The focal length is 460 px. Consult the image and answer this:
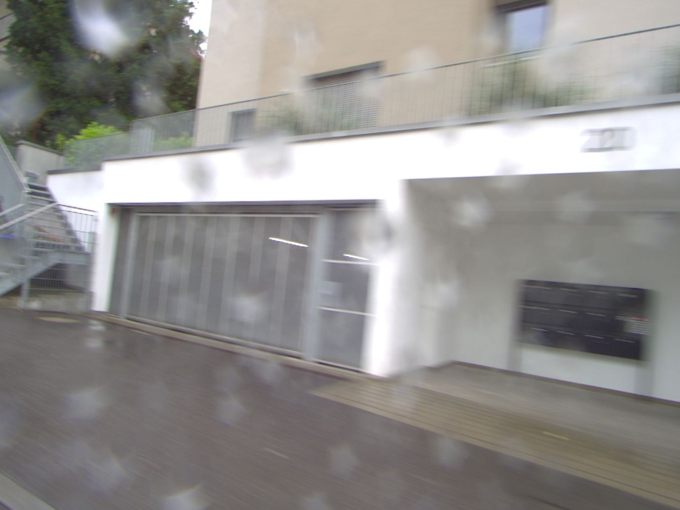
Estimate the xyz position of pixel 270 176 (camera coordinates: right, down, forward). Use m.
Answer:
(-1.12, -1.21, 7.36)

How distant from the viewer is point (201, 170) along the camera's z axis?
827 centimetres

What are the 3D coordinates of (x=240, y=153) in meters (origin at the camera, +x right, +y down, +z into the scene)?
(-1.68, -1.66, 7.77)

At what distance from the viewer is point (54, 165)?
44.8ft

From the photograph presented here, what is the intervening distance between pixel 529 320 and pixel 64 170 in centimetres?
1225

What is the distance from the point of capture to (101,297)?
981cm

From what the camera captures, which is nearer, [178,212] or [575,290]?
[575,290]

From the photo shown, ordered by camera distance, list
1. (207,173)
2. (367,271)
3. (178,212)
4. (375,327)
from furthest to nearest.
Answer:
(178,212) → (207,173) → (367,271) → (375,327)

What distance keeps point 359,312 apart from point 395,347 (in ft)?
2.35

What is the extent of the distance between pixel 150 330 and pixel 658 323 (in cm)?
834

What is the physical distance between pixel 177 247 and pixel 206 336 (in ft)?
6.08

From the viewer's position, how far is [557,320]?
7211 mm

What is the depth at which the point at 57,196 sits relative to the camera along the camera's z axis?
11.9m

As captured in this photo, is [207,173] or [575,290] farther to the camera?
[207,173]

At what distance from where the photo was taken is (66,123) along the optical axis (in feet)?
49.3

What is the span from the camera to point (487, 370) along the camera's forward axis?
7.84 meters

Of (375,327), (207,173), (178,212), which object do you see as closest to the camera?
(375,327)

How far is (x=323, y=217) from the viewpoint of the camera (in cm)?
709

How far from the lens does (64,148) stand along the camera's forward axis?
1426 cm

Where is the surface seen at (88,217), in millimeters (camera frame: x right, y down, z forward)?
(-6078, -867, 10978)

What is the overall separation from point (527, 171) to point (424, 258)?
80.6 inches

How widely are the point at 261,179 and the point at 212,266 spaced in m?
1.93

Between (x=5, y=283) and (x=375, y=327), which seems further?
(x=5, y=283)
